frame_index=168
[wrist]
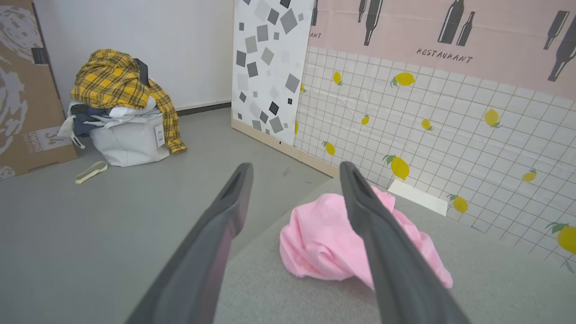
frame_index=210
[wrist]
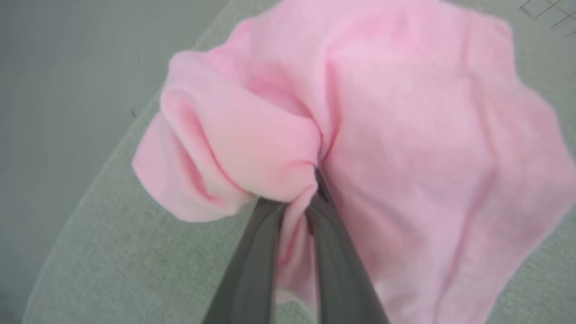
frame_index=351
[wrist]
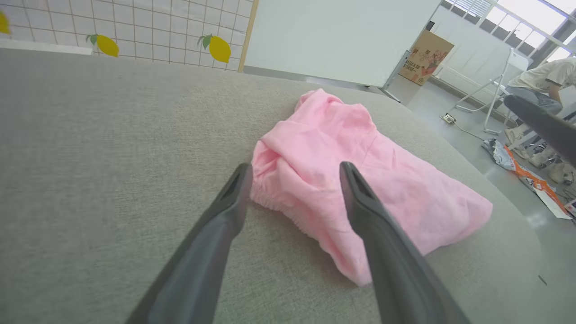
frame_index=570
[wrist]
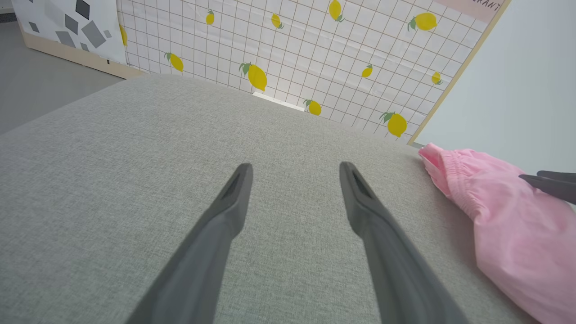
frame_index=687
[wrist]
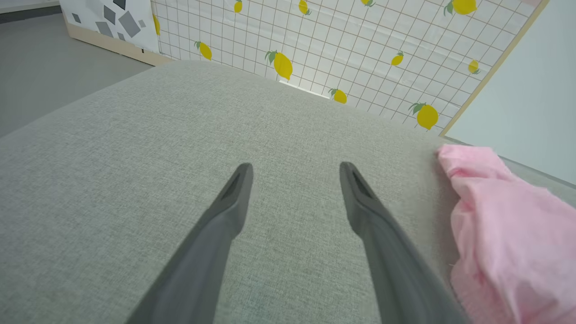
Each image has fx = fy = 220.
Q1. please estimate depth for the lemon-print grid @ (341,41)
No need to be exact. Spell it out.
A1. Seventy-five centimetres.

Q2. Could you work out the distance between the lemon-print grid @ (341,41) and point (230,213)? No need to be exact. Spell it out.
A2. Eighty-one centimetres.

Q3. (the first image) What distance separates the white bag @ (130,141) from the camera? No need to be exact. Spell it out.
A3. One hundred two centimetres.

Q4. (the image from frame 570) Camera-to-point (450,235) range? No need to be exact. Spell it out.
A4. Twenty-two centimetres.

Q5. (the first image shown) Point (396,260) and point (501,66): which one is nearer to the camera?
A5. Point (396,260).

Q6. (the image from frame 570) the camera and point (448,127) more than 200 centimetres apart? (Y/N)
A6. N.

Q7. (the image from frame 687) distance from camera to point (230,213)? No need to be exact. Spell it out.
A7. Eight centimetres.

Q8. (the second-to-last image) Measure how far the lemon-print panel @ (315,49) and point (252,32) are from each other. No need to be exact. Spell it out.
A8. Twenty-three centimetres.

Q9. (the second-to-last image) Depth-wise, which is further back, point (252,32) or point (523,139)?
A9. Point (523,139).

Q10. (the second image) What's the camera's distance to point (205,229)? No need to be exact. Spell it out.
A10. Fourteen centimetres.

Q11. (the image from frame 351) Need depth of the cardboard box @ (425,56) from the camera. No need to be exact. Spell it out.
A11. Two hundred forty-two centimetres.

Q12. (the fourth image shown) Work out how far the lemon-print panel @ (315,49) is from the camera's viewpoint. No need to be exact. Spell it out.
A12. Seventy-seven centimetres.

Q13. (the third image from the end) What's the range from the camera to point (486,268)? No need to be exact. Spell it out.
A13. Twenty-three centimetres.

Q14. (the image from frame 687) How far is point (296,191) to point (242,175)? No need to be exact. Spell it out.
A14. Eleven centimetres.

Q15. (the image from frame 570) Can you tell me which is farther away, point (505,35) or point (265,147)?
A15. Point (505,35).

